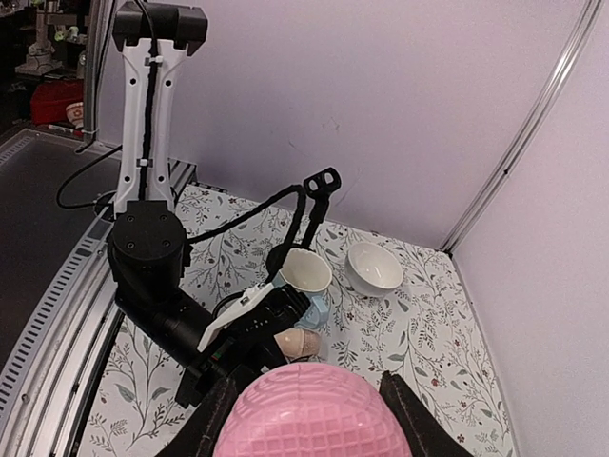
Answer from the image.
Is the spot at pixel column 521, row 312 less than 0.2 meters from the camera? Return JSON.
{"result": false}

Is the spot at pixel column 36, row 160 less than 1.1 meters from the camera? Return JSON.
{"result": true}

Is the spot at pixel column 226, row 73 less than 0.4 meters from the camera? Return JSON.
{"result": false}

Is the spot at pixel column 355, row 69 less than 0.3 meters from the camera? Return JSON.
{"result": false}

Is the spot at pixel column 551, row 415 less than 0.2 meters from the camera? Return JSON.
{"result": false}

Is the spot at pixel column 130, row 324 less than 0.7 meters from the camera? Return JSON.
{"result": true}

